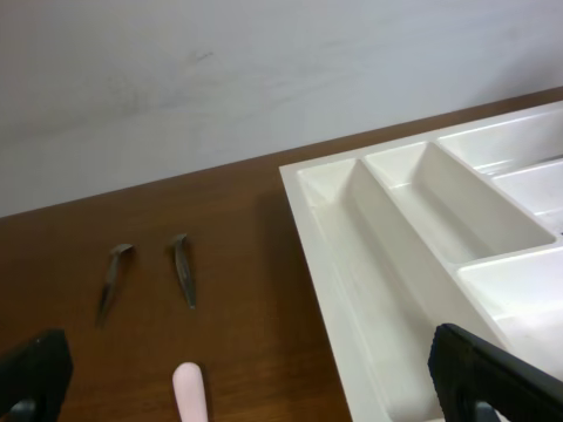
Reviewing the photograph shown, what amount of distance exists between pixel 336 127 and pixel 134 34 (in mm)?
328

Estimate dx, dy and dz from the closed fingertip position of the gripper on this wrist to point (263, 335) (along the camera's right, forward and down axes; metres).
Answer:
(-0.007, 0.213, 0.067)

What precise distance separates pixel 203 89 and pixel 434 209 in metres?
0.362

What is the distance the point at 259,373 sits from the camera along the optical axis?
0.279 m

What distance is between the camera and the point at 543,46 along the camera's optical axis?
1.957ft

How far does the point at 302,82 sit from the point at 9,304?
1.578 ft

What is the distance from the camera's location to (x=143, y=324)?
343 mm

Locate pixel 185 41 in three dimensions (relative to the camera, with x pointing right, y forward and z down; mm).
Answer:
(-135, 527, -239)

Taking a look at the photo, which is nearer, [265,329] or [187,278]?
[265,329]

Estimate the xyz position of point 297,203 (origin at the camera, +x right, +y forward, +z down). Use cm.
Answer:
(1.5, 37.4, -0.7)

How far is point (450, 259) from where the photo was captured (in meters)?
0.343

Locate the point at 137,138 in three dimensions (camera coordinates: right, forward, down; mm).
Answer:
(-226, 583, -113)

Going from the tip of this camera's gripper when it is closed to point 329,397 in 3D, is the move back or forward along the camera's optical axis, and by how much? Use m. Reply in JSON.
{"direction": "forward", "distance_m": 0.161}

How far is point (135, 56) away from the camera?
52.7 cm

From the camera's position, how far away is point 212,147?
60.6cm

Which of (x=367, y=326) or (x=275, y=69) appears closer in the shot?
(x=367, y=326)

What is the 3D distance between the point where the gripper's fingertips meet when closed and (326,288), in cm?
17.4

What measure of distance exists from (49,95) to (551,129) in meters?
0.657

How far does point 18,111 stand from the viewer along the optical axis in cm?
54.0

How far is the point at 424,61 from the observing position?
0.585m

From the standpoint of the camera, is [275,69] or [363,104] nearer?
[275,69]

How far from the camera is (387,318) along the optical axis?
30.2 centimetres

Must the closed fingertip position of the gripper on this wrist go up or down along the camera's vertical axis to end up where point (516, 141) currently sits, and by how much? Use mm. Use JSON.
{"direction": "up", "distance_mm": 114}

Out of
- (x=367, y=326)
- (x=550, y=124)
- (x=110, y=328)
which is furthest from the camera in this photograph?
(x=550, y=124)

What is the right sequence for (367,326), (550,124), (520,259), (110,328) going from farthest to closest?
(550,124)
(110,328)
(367,326)
(520,259)

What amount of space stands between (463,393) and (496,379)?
14mm

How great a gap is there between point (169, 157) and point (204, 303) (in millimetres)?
324
